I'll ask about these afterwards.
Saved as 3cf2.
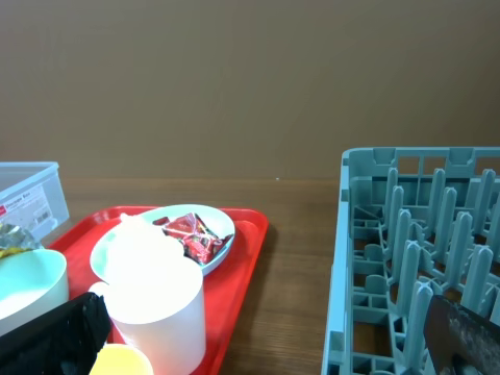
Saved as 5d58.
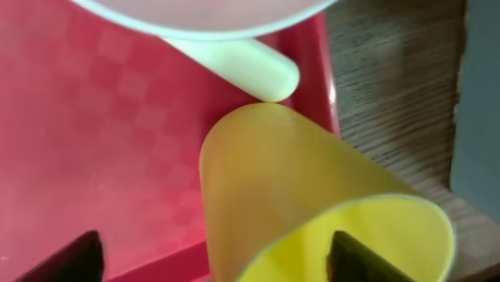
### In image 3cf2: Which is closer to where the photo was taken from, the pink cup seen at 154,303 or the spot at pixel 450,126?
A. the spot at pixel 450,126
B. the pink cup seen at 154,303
B

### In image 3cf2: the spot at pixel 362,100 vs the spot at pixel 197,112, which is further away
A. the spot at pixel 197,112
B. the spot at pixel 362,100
A

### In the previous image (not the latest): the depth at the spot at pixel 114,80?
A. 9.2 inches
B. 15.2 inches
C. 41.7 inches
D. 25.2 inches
D

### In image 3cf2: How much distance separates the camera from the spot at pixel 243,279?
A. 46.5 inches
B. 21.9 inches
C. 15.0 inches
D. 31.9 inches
C

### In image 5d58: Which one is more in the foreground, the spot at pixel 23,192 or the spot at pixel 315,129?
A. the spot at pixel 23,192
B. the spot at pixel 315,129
B

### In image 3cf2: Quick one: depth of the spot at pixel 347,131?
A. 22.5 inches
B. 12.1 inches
A

